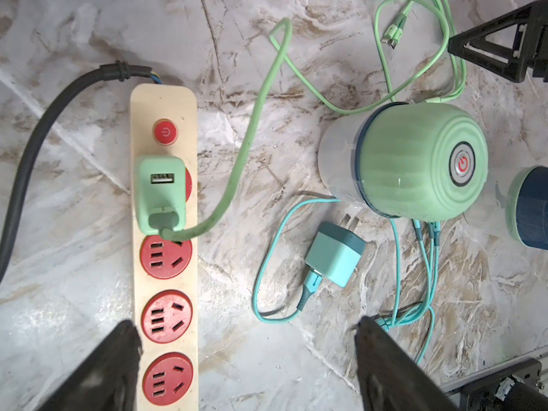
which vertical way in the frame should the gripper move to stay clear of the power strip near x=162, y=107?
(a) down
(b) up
a

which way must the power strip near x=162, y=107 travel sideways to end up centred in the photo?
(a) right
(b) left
a

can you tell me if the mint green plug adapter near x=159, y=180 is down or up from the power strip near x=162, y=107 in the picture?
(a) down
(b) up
a

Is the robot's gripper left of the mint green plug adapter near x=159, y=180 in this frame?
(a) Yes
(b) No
b

